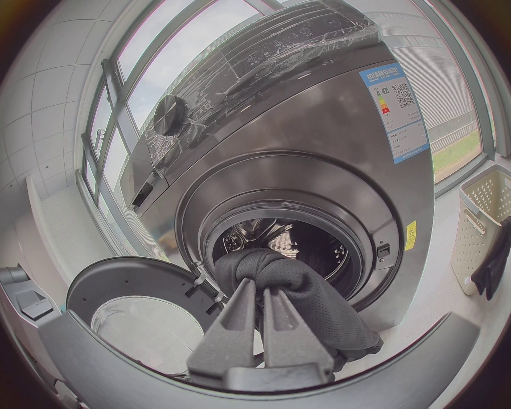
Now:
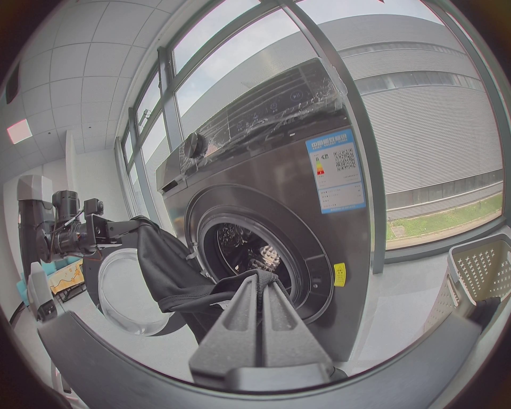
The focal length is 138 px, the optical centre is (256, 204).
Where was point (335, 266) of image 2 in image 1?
[408, 227]
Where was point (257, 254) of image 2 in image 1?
[268, 250]
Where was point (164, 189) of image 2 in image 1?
[136, 203]
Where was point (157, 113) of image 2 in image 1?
[112, 130]
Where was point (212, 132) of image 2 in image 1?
[200, 84]
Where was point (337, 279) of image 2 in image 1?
[407, 243]
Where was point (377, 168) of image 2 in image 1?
hidden
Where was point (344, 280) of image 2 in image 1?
[414, 240]
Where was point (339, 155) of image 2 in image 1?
[398, 90]
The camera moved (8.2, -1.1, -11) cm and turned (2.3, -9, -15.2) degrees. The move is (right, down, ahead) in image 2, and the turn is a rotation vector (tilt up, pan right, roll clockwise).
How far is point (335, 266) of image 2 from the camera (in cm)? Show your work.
Match in image 1: (408, 227)
Lens distortion: too large to triangulate
Depth by eye ~ 20.6 cm
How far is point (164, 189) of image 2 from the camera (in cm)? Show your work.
Match in image 1: (136, 203)
Lens distortion: too large to triangulate
Depth by eye ~ 42.2 cm
